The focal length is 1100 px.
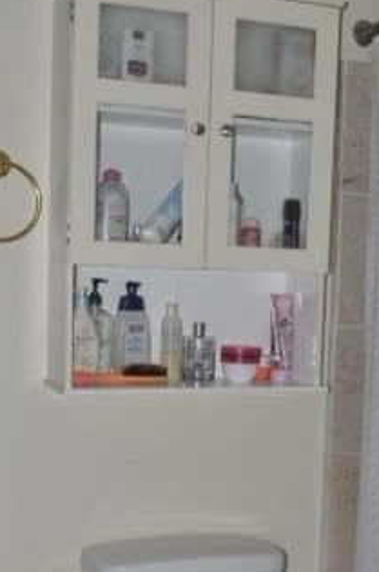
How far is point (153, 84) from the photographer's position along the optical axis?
2.29 m

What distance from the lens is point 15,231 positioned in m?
2.37

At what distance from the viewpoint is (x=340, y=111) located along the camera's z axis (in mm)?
2566

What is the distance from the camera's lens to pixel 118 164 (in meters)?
2.39

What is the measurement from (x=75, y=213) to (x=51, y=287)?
0.70ft

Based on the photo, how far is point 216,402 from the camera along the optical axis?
2510 millimetres

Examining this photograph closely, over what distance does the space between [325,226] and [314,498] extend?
0.67 m

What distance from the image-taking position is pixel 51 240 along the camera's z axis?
238cm

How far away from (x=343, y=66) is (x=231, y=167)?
0.44 m

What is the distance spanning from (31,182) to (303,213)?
583mm

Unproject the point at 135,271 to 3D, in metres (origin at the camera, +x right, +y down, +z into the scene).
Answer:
(-0.12, -0.03, 2.50)

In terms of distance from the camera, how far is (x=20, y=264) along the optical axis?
7.81ft

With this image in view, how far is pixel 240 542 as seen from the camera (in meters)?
2.43

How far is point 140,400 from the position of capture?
96.8 inches

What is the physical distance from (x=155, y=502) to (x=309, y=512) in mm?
388

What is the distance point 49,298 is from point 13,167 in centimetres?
28

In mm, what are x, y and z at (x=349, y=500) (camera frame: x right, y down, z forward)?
(377, 506, 2558)

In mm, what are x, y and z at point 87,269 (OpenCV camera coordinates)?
(-219, -33, 2441)
